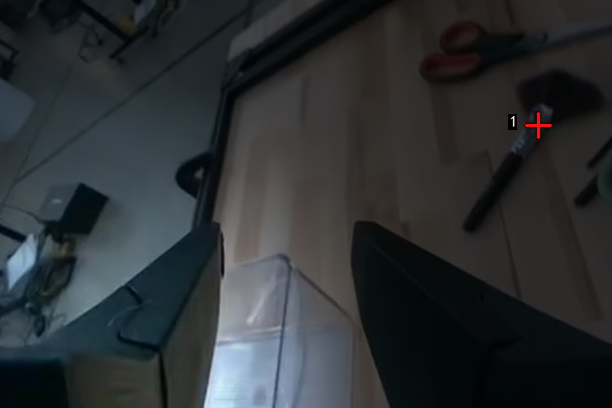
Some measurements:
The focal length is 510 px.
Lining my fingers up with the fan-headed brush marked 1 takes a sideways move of 21.8 cm to the right.
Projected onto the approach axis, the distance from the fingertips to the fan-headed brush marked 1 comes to 27.7 cm.
